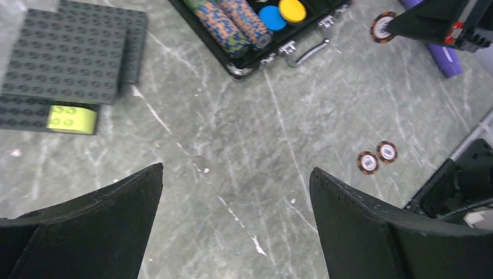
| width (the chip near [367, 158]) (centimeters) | 3.8 |
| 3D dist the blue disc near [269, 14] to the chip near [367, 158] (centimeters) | 30.5 |
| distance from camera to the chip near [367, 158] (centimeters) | 43.1 |
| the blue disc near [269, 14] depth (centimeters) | 44.3 |
